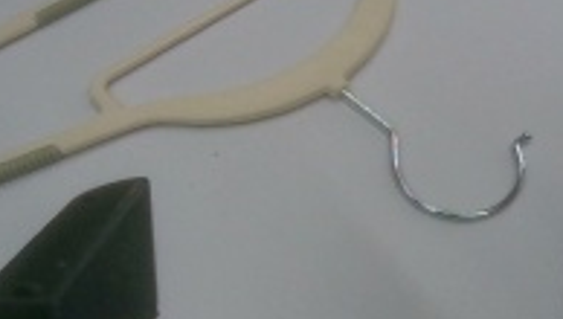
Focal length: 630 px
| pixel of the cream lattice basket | No cream lattice basket visible. |
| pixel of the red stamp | Can't see any red stamp. |
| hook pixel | column 462, row 216 |
